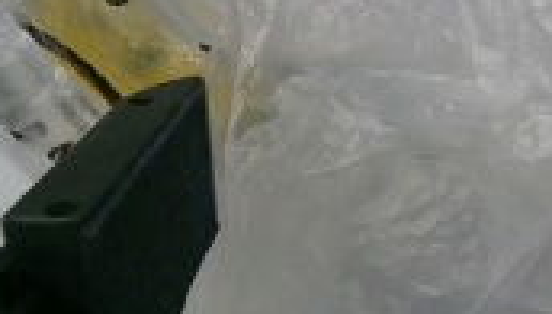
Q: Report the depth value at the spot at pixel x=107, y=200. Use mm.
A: 72 mm.
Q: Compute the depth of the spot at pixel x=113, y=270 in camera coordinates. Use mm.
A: 72 mm.
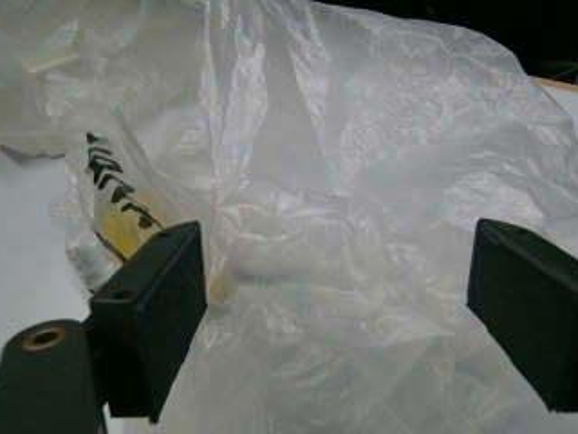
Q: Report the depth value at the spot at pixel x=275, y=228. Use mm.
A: 138 mm.
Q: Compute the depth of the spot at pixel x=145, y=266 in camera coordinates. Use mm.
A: 76 mm.
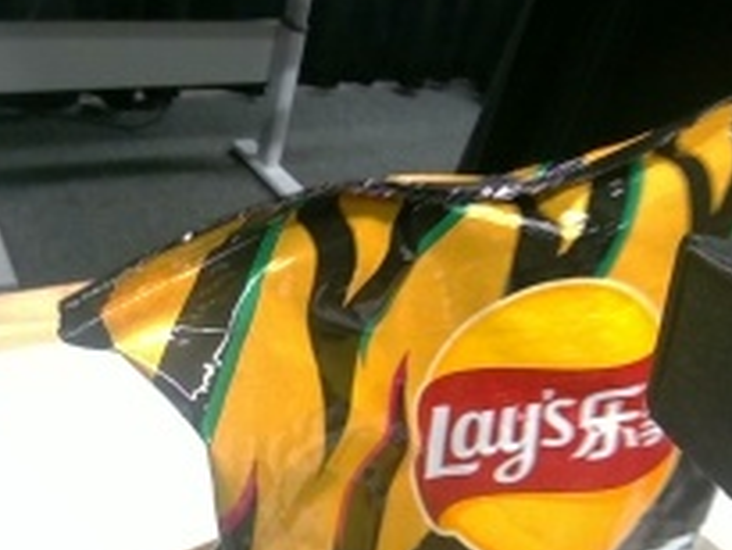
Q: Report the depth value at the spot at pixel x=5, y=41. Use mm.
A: 1494 mm.
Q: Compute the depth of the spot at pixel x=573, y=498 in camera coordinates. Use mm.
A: 148 mm.
